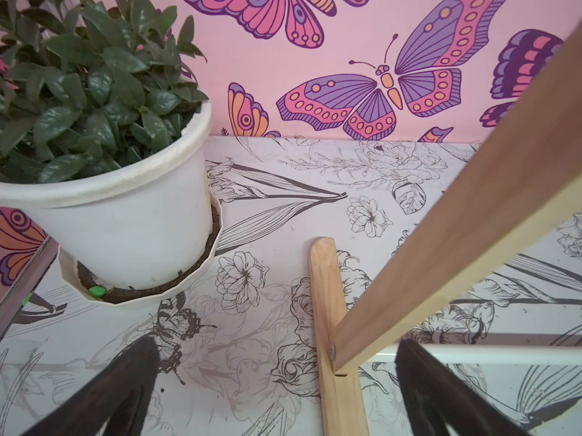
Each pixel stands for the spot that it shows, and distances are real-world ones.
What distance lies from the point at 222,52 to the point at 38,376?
16.04 inches

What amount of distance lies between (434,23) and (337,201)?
0.277 meters

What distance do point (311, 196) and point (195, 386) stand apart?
0.237 metres

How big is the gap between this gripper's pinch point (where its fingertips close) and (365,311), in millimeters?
74

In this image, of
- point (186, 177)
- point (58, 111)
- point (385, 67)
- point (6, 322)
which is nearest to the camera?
point (58, 111)

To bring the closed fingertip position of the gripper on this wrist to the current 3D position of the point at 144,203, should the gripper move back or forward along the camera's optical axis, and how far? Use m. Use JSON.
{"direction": "forward", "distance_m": 0.065}

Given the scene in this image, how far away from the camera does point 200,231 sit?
23.6 centimetres

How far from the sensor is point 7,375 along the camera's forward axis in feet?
0.610

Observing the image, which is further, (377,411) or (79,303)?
(79,303)

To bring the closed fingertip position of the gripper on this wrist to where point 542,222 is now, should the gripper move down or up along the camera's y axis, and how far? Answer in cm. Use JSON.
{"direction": "up", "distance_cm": 4.8}

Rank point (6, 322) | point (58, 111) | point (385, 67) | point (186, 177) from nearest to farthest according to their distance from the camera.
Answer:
point (58, 111) < point (186, 177) < point (6, 322) < point (385, 67)

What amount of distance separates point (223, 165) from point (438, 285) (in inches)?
13.07

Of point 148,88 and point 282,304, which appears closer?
point 148,88

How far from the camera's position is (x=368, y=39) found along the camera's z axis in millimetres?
362

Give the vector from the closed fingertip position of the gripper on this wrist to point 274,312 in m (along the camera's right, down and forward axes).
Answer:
(-0.012, 0.036, 0.141)

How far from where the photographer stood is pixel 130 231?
0.173 metres

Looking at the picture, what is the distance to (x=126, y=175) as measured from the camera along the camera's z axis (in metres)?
0.134

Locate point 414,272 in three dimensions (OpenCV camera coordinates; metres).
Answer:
(0.054, 0.022, 0.110)

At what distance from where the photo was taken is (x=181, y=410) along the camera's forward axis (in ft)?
0.603

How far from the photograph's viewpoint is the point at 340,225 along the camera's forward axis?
312 mm

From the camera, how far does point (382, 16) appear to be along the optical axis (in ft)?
1.126

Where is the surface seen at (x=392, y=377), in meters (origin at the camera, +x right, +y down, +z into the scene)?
(0.084, 0.124, 0.210)

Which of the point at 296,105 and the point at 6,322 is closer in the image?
the point at 6,322

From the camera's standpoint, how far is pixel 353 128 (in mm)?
460

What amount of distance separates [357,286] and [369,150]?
0.246 meters

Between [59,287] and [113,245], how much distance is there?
121mm

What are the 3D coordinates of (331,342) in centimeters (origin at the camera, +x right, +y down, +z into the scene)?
(3.3, 9.5, 20.3)
